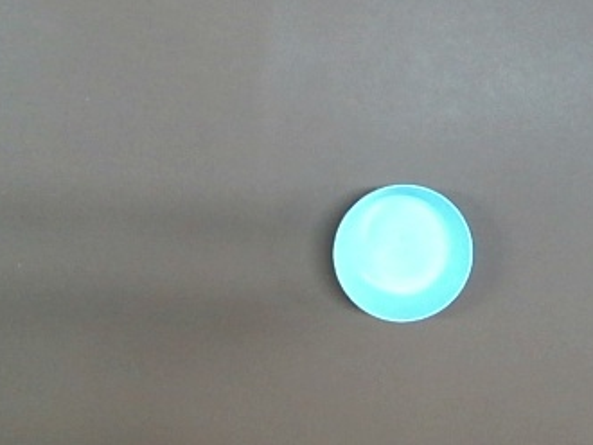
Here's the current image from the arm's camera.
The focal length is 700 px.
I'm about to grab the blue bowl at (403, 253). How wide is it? Something like 12.6 cm.
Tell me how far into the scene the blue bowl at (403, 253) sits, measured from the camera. Close to 62.5 cm.
